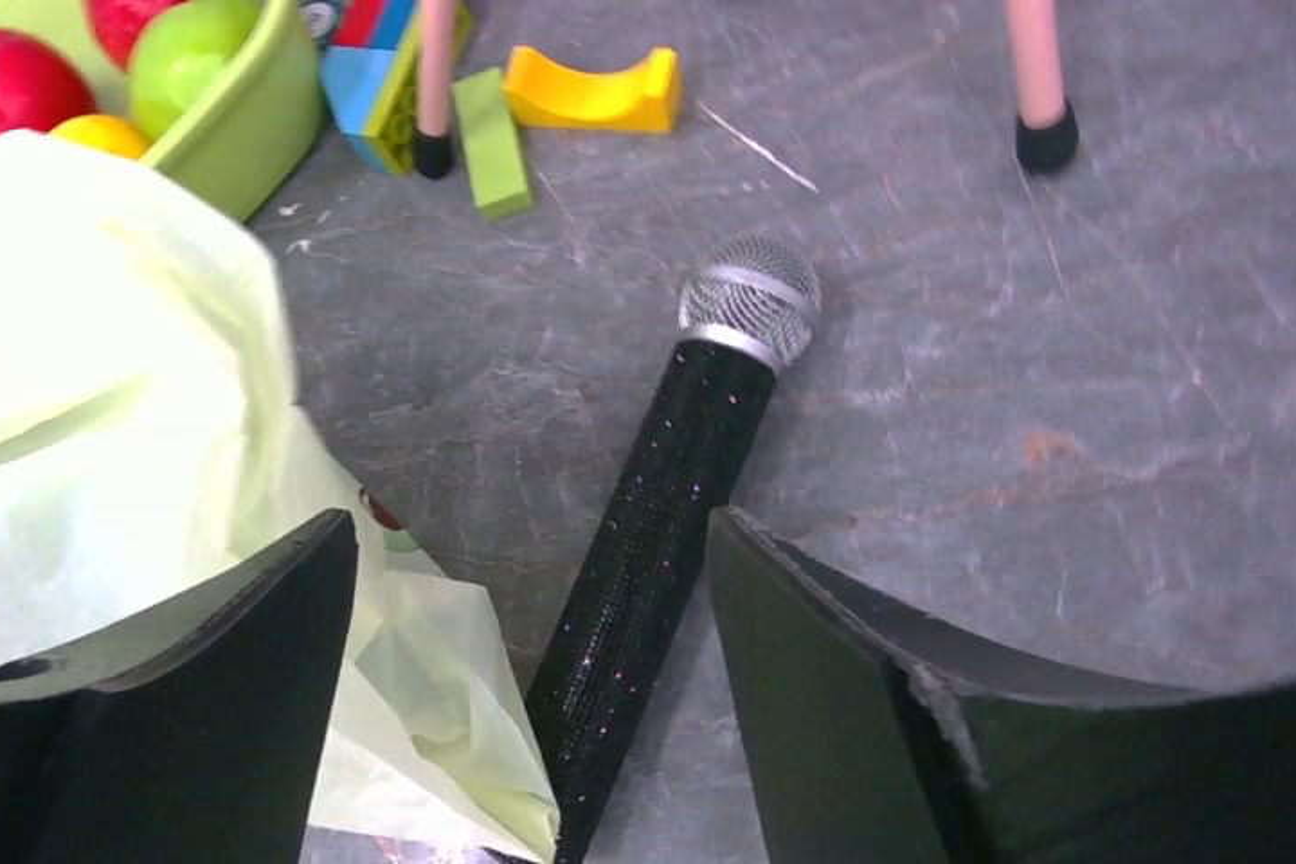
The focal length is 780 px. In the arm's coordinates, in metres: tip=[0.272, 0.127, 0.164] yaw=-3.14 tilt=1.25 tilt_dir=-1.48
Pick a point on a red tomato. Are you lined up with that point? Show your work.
Red tomato: at (4, 85)
Where the gripper would land, going straight down: (633, 604)
Gap right in the image ≈ -0.301 m
Gap up in the image ≈ 0.264 m
Image right, in the arm's axes = (cos(yaw), sin(yaw)) = (cos(-3.14), sin(-3.14)) = (-1.000, -0.002)
Image up, in the arm's axes = (-sin(yaw), cos(yaw)) = (0.002, -1.000)
Move = gap right · image right + gap up · image up = -0.301 · (-1.000, -0.002) + 0.264 · (0.002, -1.000) = (0.302, -0.263) m
New position = tip + move = (0.272, 0.127) + (0.302, -0.263) = (0.574, -0.136) m
Length of the move = √(0.302² + (-0.263)²) = 0.400 m
Lined up (within 0.02 m)? 0.400 ≥ 0.02, so no
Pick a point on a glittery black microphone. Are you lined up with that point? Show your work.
Glittery black microphone: at (751, 297)
Where the gripper would land, going straight down: (633, 604)
Gap right in the image ≈ 0.047 m
Gap up in the image ≈ 0.099 m
Image right, in the arm's axes = (cos(yaw), sin(yaw)) = (cos(-3.14), sin(-3.14)) = (-1.000, -0.002)
Image up, in the arm's axes = (-sin(yaw), cos(yaw)) = (0.002, -1.000)
Move = gap right · image right + gap up · image up = 0.047 · (-1.000, -0.002) + 0.099 · (0.002, -1.000) = (-0.047, -0.099) m
New position = tip + move = (0.272, 0.127) + (-0.047, -0.099) = (0.225, 0.028) m
Length of the move = √((-0.047)² + (-0.099)²) = 0.110 m
Lined up (within 0.02 m)? 0.110 ≥ 0.02, so no
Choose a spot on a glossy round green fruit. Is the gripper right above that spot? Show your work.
Glossy round green fruit: at (189, 44)
Where the gripper would land, going straight down: (633, 604)
Gap right in the image ≈ -0.179 m
Gap up in the image ≈ 0.245 m
Image right, in the arm's axes = (cos(yaw), sin(yaw)) = (cos(-3.14), sin(-3.14)) = (-1.000, -0.002)
Image up, in the arm's axes = (-sin(yaw), cos(yaw)) = (0.002, -1.000)
Move = gap right · image right + gap up · image up = -0.179 · (-1.000, -0.002) + 0.245 · (0.002, -1.000) = (0.179, -0.245) m
New position = tip + move = (0.272, 0.127) + (0.179, -0.245) = (0.451, -0.118) m
Length of the move = √(0.179² + (-0.245)²) = 0.303 m
Lined up (within 0.02 m)? 0.303 ≥ 0.02, so no
